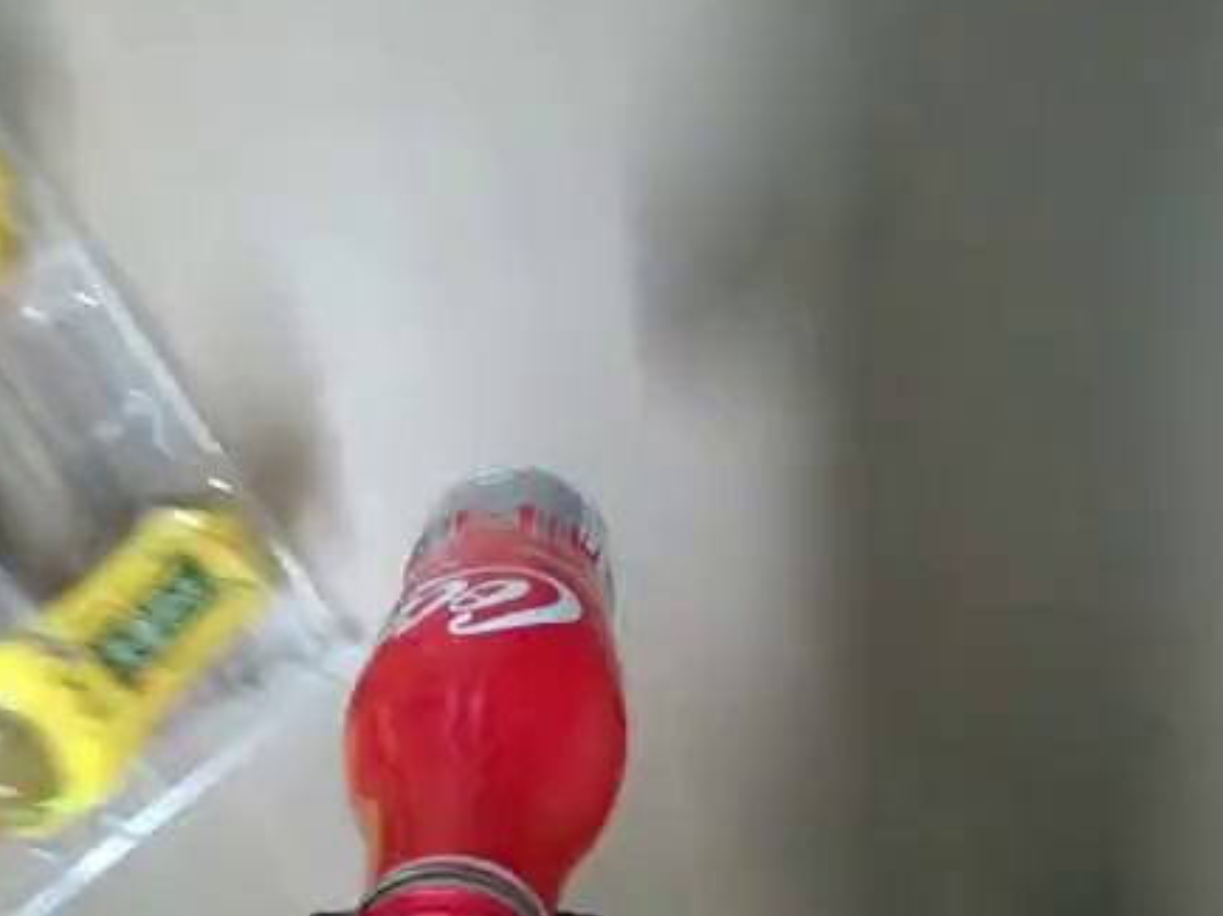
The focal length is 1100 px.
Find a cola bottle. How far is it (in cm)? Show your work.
Position in the image: (486, 734)
Edge pixels: (352, 792), (611, 806)
Span in the image = sqrt((611 - 352)^2 + (806 - 792)^2) = 259 px
Actual span: about 4.1 cm
Distance from the camera = focal length * actual span / span in the image = 1100 * 4.1 / 259 = 17.4 cm
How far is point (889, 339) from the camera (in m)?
0.417
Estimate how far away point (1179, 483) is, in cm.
42.4
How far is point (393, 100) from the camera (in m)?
0.406
